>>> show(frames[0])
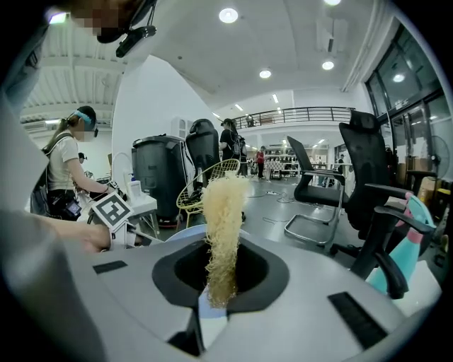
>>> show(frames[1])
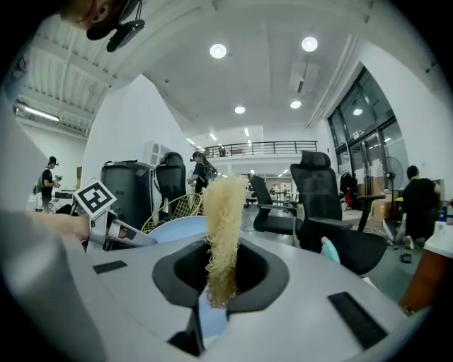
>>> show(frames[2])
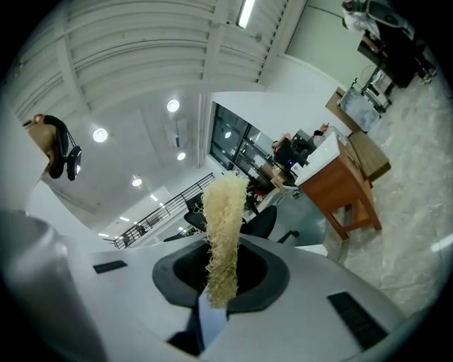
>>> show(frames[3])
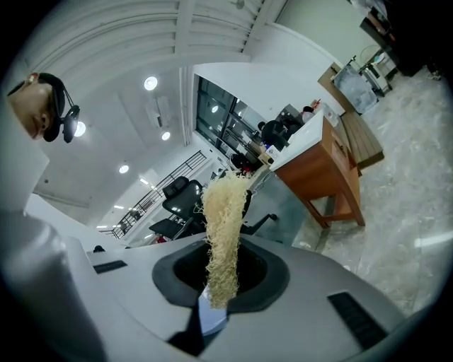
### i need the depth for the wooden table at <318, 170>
1.5 feet.

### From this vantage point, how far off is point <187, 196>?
3.8 feet.

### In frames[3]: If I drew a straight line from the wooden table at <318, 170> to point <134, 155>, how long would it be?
20.5 feet.

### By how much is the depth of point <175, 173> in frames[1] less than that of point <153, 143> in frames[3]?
11.6 feet.

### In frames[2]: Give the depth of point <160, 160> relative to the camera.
16.0 feet.

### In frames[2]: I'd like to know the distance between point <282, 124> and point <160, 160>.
17.8 feet.

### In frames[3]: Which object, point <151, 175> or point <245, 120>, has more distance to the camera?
Point <151, 175>.

